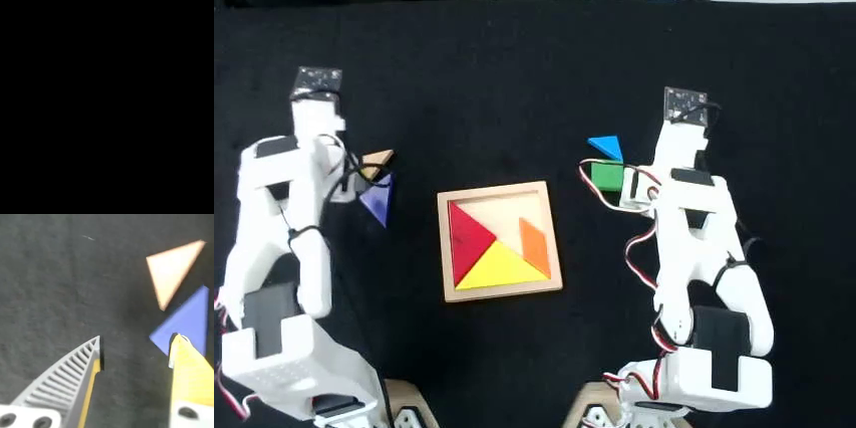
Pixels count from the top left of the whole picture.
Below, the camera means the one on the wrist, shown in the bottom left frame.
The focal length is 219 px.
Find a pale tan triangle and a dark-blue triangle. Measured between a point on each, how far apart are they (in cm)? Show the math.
Pale tan triangle: at (172, 269), depth ≈ 13.6 cm
Dark-blue triangle: at (186, 319), depth ≈ 13.9 cm
Difference in the image plane ≈ 3.3 cm
Depth difference = 13.9 - 13.6 = 0.3 cm
Total distance = √(difference in the image plane² + depth difference²) = √(3.3² + 0.3²) = 3.3 cm
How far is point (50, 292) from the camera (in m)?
0.15
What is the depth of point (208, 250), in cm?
13.4
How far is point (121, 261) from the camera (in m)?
0.14
